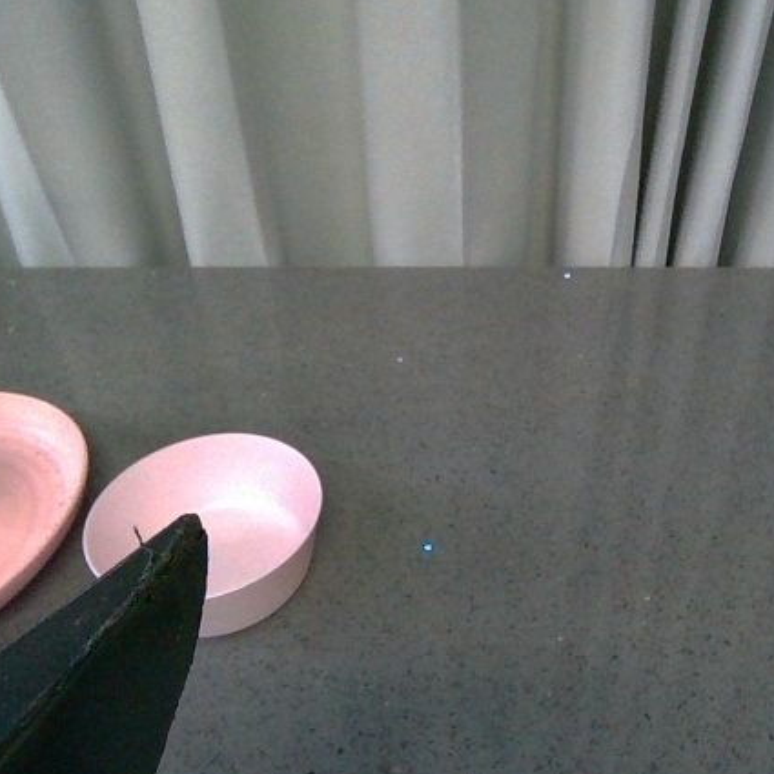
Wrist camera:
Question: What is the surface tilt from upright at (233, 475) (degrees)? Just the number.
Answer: 28

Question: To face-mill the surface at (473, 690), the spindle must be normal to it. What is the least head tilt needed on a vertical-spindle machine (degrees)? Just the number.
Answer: 0

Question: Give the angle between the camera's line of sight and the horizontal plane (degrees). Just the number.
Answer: 34

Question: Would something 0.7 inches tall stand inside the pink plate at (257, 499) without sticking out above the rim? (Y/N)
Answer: Y

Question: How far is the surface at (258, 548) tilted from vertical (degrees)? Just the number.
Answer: 88

